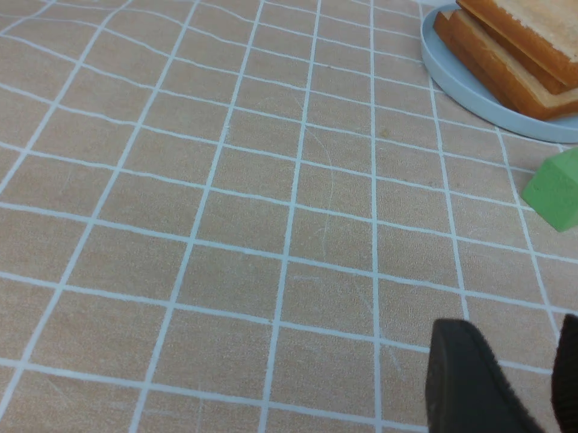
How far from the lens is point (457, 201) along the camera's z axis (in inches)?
14.12

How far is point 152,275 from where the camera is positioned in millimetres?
270

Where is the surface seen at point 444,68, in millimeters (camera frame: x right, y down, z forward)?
(123, -116, 427)

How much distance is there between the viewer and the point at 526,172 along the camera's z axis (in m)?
0.393

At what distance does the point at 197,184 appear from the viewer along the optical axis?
32.3 centimetres

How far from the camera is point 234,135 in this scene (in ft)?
1.196

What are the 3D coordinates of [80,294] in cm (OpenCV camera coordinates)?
(-9.6, 3.6, 25.4)

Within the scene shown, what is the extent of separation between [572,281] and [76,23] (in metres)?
0.395

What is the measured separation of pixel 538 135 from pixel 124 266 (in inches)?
12.43

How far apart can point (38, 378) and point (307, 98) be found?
0.273m

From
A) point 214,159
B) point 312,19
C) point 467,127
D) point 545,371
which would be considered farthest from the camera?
point 312,19

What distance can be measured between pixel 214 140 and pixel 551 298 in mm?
228

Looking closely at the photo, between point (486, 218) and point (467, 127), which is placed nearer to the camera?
point (486, 218)

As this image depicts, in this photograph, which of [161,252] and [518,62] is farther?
[518,62]

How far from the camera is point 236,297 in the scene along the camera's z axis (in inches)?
10.62

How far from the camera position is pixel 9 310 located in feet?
0.796

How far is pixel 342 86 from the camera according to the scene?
0.439 metres

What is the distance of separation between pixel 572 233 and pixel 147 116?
29.2cm

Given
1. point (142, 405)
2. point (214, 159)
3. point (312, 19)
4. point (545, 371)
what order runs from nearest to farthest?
point (142, 405), point (545, 371), point (214, 159), point (312, 19)

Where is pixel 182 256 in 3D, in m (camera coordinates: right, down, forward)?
(-0.055, 0.021, 0.282)

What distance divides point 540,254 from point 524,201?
47 millimetres

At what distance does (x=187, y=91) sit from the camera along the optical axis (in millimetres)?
391

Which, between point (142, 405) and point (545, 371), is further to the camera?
point (545, 371)
